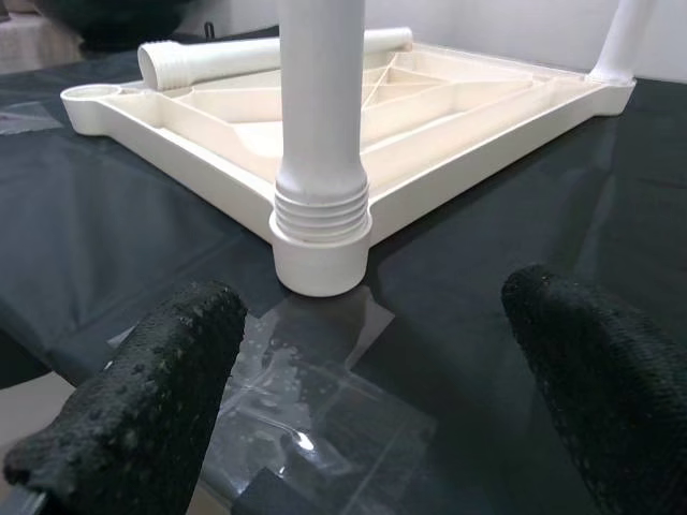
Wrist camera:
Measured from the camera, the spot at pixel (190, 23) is 952 mm away.
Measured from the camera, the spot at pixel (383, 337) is 191 mm away.
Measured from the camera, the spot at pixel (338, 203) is 186 mm away.
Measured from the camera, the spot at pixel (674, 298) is 216 mm away.
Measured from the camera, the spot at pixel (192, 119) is 334 mm away.
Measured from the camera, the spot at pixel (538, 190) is 305 mm away.
